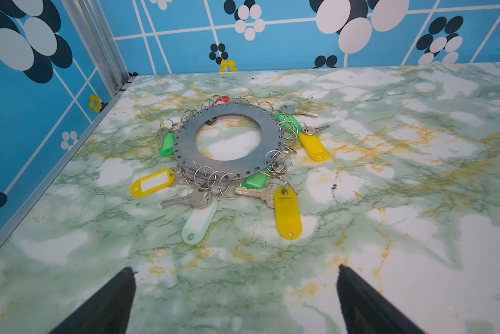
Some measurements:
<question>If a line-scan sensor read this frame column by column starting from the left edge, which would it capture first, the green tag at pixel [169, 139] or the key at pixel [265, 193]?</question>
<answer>The green tag.</answer>
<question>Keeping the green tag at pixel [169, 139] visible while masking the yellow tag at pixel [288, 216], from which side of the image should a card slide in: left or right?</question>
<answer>Right.</answer>
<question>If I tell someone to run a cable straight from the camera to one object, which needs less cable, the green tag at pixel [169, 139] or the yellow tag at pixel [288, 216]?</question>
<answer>The yellow tag.</answer>
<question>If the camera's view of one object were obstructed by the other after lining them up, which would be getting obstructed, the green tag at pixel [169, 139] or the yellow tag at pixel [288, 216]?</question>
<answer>The green tag.</answer>
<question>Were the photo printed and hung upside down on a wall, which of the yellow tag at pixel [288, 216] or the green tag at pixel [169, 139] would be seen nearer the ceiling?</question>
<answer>The yellow tag.</answer>
